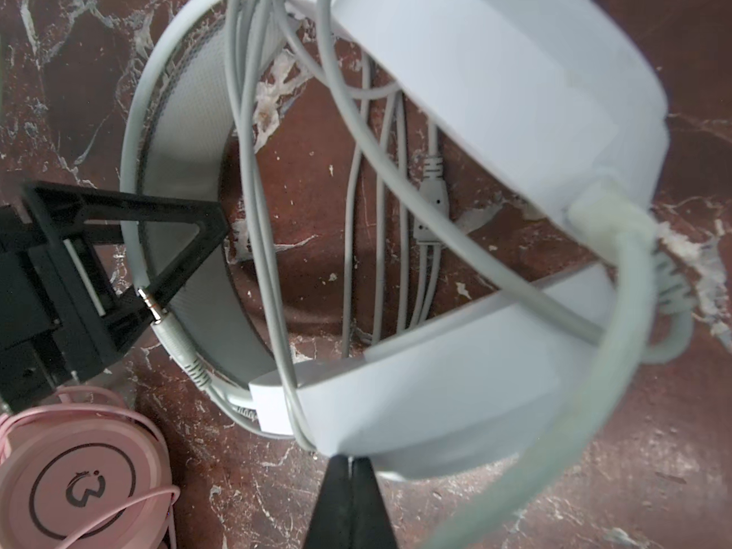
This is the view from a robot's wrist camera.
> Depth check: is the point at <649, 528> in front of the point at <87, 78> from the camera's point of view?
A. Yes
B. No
A
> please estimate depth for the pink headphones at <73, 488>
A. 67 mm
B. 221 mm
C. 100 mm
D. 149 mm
B
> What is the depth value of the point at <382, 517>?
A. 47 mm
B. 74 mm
B
